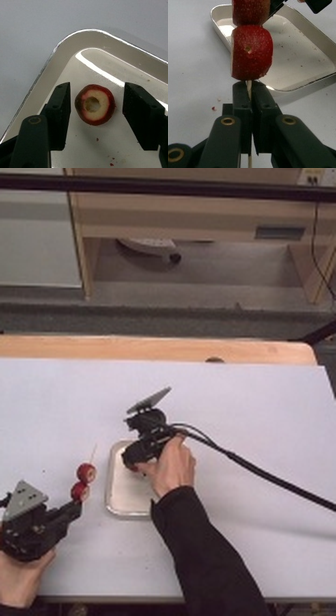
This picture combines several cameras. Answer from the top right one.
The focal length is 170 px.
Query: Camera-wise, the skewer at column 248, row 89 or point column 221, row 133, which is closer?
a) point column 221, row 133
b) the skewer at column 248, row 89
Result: a
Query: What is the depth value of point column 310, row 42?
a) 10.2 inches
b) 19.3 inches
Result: a
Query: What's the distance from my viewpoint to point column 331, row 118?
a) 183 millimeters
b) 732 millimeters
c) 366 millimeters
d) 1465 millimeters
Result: a
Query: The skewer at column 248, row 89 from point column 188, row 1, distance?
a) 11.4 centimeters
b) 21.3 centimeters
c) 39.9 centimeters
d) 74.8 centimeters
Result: b
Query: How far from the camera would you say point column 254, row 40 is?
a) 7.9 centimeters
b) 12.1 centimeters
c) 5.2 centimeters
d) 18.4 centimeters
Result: a
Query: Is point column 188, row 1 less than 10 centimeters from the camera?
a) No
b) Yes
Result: a
